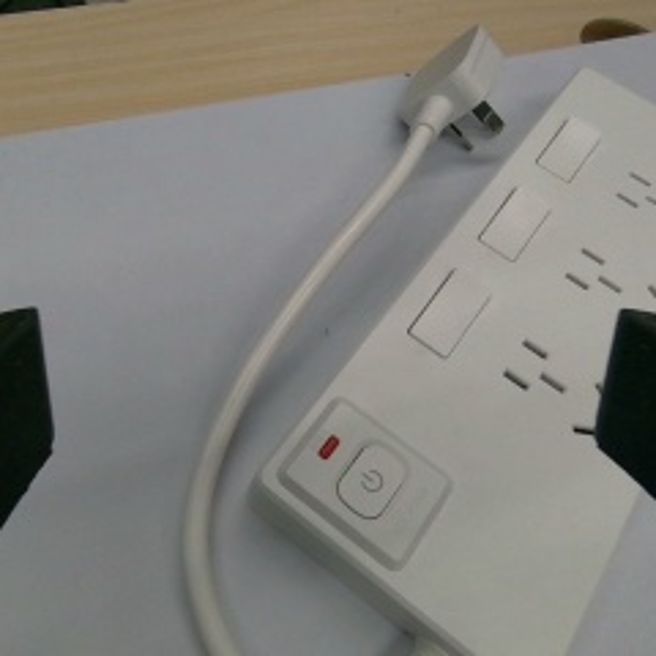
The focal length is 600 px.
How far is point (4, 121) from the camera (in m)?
0.244
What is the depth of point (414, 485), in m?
0.152
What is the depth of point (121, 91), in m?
0.259
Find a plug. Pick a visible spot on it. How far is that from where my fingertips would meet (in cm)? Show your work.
Where the fingertips would meet: pixel (335, 367), depth ≈ 11.4 cm
Plug: pixel (452, 86), depth ≈ 21.3 cm
Forward = object depth - fingertip depth = 21.3 - 11.4 = 9.9 cm
Right of the fingertips ≈ 5.1 cm
Down from the fingertips ≈ -9.5 cm
Distance = √(forward² + right² + down²) = √(9.9² + 5.1² + (-9.5)²) = 14.6 cm
